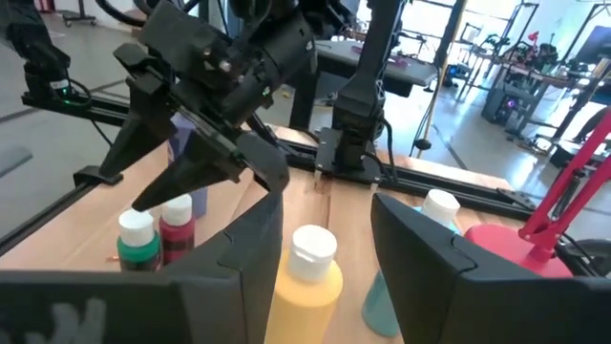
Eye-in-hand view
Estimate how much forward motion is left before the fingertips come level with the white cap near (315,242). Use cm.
Approximately 6.2 cm.

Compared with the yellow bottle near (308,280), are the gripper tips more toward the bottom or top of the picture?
Top.

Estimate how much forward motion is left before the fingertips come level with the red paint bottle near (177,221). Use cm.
Approximately 15.9 cm.

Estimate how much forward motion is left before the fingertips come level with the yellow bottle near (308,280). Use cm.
Approximately 5.6 cm.

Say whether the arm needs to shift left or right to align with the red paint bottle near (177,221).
Left.

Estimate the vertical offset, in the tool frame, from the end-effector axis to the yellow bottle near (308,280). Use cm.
Down 7.0 cm.

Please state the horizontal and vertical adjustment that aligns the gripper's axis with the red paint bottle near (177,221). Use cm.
Left 12.9 cm / down 8.8 cm.

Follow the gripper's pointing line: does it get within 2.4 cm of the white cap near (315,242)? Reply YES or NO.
NO.

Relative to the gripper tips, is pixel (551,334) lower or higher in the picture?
Lower.

